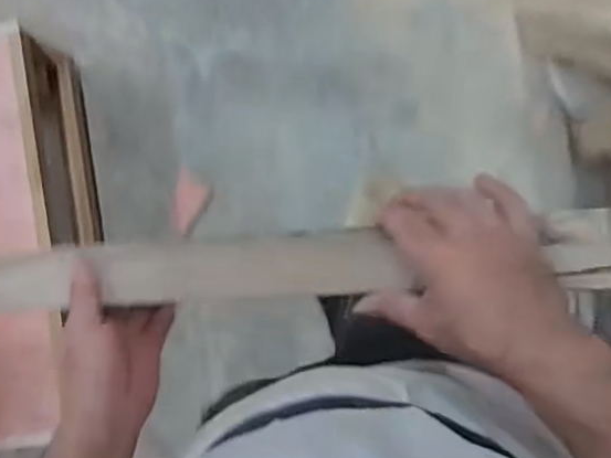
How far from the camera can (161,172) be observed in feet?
4.632

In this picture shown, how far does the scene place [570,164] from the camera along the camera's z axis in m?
1.337

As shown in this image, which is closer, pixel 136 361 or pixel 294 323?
pixel 136 361

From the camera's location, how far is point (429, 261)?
48.1cm

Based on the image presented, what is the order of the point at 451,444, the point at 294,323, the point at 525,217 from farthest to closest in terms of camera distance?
the point at 294,323
the point at 525,217
the point at 451,444

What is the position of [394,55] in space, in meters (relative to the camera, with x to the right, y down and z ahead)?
(0.157, -0.326, 1.379)

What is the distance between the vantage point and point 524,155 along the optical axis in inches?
53.12

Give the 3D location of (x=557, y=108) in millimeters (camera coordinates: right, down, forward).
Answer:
(419, -210, 1336)

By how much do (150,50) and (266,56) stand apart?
0.777 ft

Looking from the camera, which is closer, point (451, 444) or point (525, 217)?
point (451, 444)

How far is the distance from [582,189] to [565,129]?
10.7 centimetres

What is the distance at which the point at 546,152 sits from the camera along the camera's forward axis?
1344 mm

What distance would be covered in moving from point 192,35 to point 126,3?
0.156 metres

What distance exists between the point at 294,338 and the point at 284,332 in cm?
2.1

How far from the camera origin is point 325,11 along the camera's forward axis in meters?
1.366

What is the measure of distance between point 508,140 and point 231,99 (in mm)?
507

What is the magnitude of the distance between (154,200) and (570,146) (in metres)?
0.760

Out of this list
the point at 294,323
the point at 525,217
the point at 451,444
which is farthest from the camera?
the point at 294,323

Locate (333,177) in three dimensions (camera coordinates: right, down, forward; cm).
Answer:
(4.4, -10.0, 138.0)

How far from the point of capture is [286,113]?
137.5 cm

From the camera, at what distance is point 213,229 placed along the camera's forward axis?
1404mm

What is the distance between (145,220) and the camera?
4.635 feet
